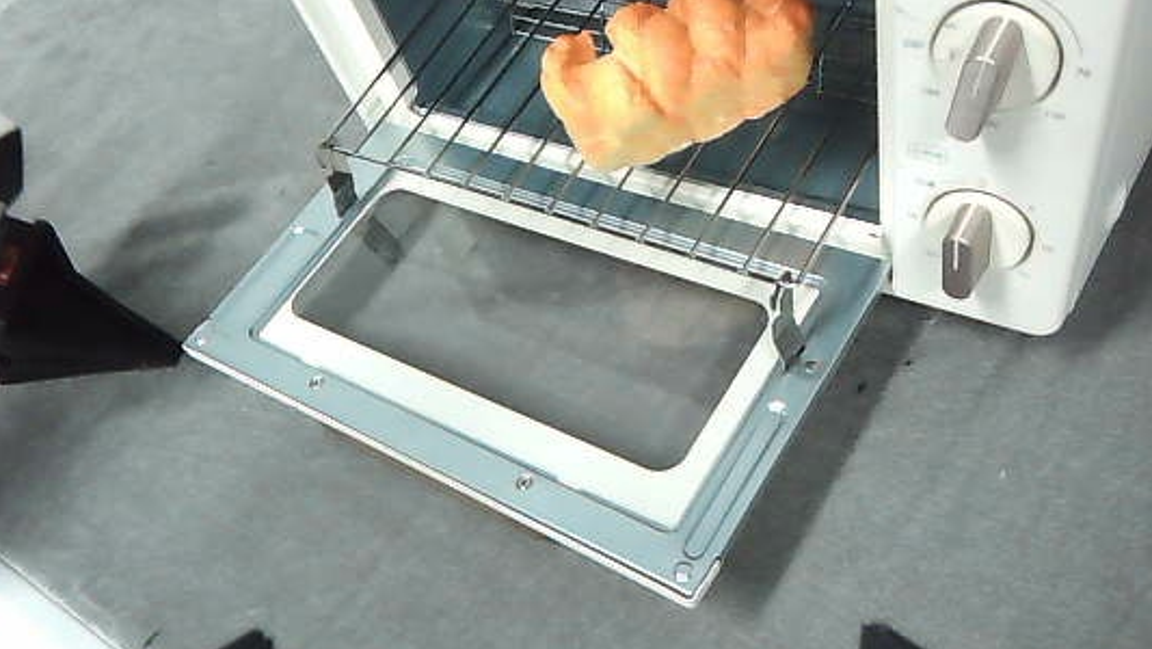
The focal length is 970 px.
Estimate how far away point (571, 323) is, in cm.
47.6
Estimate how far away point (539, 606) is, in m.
0.400
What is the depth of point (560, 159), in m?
0.477
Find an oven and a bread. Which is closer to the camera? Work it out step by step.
Oven: pixel (597, 351), depth ≈ 46.3 cm
Bread: pixel (703, 61), depth ≈ 37.1 cm
Depths: 37.1 < 46.3
Closer to the camera: bread
